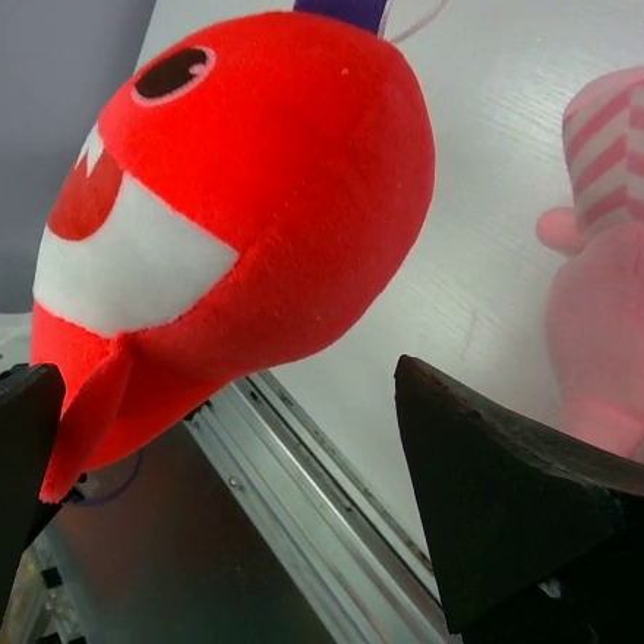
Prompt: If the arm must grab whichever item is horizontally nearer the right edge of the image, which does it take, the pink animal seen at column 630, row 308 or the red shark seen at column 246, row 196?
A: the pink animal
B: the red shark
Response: A

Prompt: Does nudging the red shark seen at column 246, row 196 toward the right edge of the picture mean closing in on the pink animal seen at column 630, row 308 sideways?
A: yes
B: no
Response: A

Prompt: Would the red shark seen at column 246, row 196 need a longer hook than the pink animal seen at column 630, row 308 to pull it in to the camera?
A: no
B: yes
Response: A

